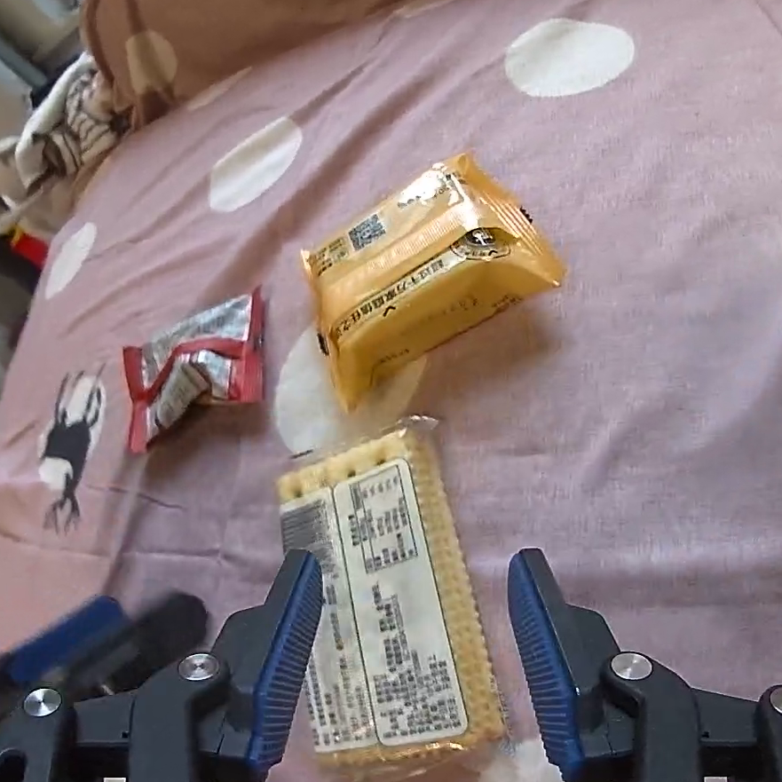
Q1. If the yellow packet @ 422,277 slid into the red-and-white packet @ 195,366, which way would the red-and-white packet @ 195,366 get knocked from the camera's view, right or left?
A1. left

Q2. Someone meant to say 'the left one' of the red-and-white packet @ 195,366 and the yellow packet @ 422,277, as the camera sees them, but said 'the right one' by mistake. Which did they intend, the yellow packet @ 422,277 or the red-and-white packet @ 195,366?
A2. the red-and-white packet

